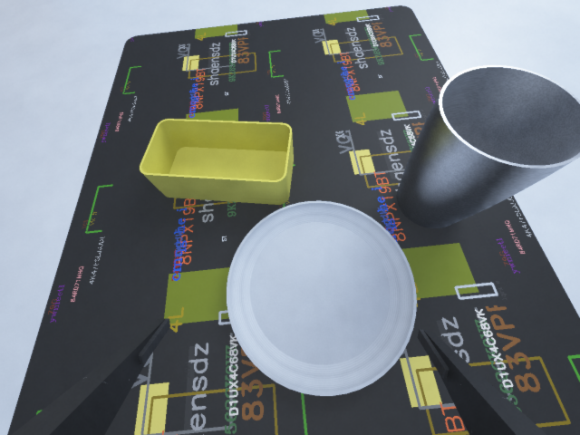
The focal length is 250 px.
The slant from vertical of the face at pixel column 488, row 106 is 3°.
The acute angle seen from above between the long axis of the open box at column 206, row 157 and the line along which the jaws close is 4°.
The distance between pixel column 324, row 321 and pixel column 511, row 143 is 17.2 cm.
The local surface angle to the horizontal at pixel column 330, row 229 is 0°.
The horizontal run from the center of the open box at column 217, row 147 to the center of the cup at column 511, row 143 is 17.9 cm.
